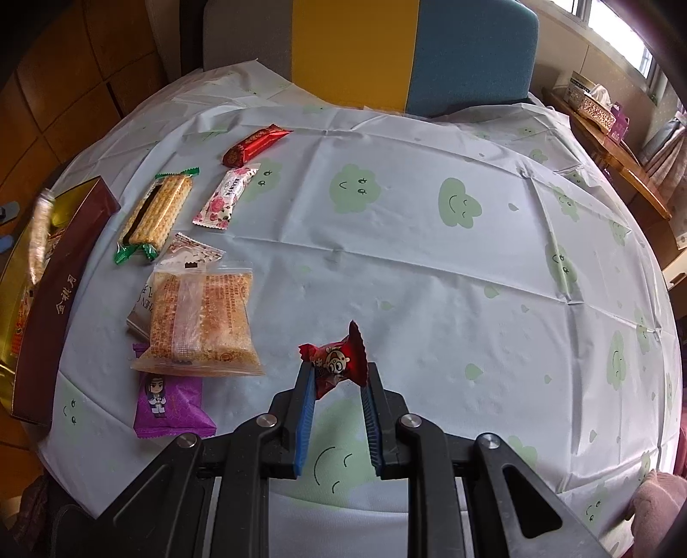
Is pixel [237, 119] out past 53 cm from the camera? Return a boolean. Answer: false
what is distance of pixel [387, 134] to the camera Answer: 25.8 cm
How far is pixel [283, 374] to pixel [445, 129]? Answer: 34.3 cm
